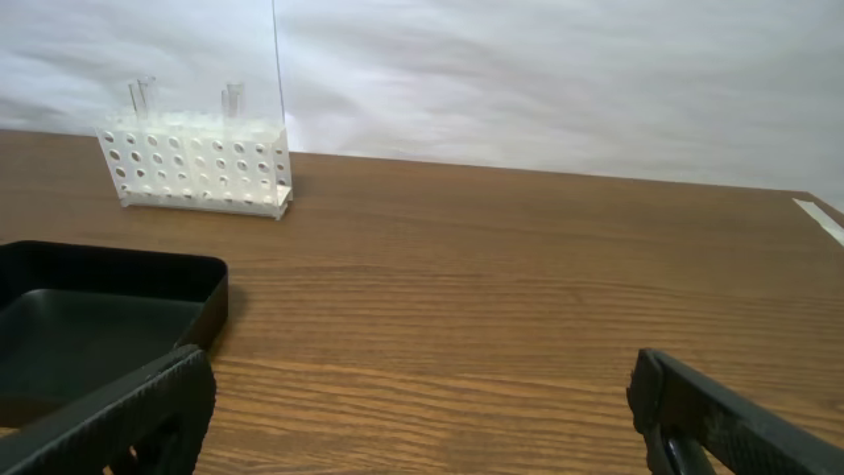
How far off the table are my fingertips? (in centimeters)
about 16.8 cm
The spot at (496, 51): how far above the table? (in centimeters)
about 15.7 cm
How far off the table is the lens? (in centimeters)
about 24.7 cm
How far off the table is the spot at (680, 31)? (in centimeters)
about 19.7 cm
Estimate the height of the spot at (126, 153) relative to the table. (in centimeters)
about 6.4 cm
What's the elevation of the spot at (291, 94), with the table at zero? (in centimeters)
about 8.3 cm
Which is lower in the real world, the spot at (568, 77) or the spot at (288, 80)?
the spot at (288, 80)
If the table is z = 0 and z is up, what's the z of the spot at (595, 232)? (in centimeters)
about 0.0 cm
